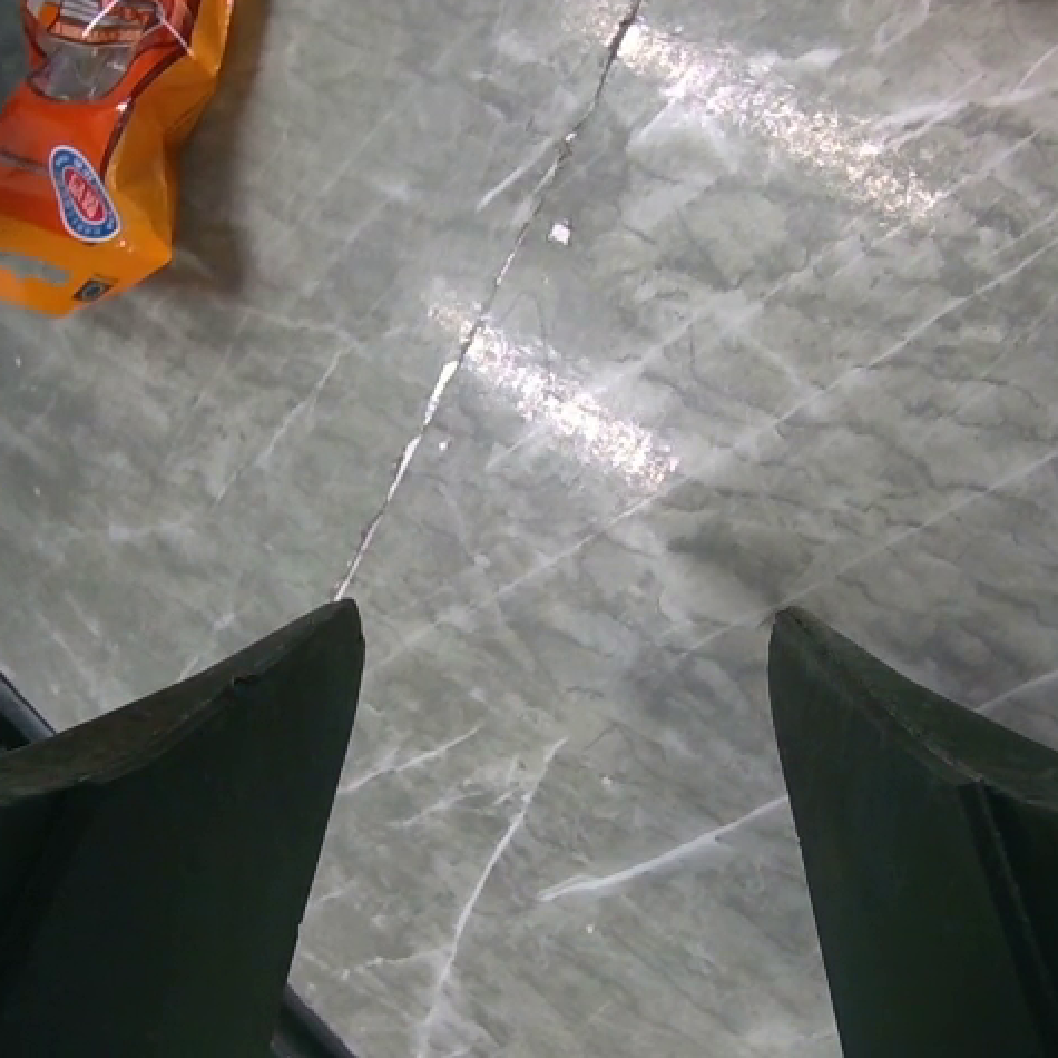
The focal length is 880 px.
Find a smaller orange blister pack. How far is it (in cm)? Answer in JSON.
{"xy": [70, 194], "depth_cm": 22.3}
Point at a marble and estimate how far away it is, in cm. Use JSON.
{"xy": [589, 328], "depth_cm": 20.4}
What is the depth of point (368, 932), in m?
0.271
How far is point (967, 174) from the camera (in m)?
0.166
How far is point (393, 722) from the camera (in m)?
0.251
